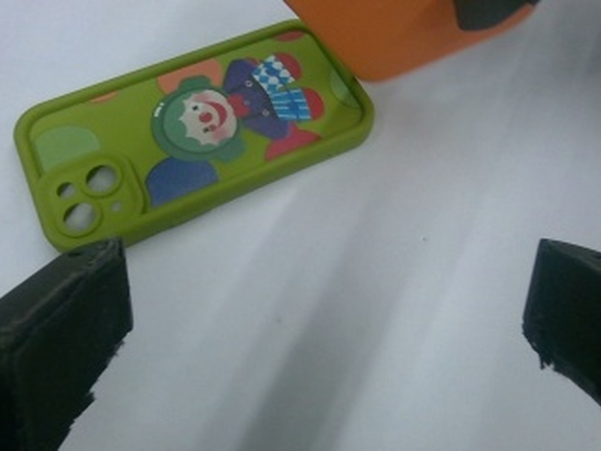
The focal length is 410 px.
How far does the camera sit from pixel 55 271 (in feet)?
0.233

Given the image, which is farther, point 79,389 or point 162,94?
point 162,94

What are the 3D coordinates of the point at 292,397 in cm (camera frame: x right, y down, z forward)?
(-0.3, 6.4, 15.0)

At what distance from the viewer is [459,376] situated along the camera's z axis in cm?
15.9

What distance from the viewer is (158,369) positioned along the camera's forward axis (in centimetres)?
14.9

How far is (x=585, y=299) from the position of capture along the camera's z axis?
0.074 metres

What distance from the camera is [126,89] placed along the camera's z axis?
18.2 centimetres

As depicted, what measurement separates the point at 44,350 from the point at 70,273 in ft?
0.049

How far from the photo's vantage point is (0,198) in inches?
6.63

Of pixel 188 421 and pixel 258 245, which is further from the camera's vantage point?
pixel 258 245

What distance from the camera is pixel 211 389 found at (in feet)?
0.487

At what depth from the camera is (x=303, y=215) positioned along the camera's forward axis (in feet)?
0.584

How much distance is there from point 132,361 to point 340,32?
14.5 centimetres

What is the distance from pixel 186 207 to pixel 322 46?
0.106 metres

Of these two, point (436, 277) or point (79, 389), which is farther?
point (436, 277)

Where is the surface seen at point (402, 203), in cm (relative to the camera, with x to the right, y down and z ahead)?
(4.6, -1.0, 18.4)

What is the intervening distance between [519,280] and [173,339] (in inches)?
5.71

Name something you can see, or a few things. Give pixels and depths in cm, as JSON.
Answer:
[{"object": "green clown case", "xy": [194, 132], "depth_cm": 17.6}]
